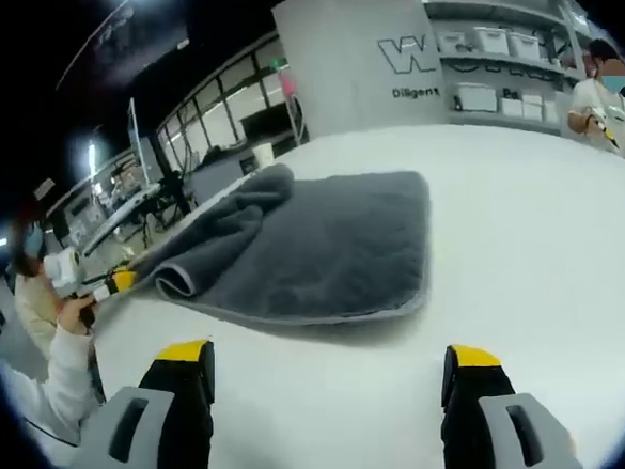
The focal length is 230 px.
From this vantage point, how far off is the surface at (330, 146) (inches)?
roughly 31.4 inches
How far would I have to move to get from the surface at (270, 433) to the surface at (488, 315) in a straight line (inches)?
roughly 6.8 inches
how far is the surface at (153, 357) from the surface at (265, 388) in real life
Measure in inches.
roughly 6.0 inches
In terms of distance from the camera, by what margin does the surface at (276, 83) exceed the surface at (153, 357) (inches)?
roughly 108.3 inches
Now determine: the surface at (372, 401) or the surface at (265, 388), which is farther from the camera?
the surface at (265, 388)
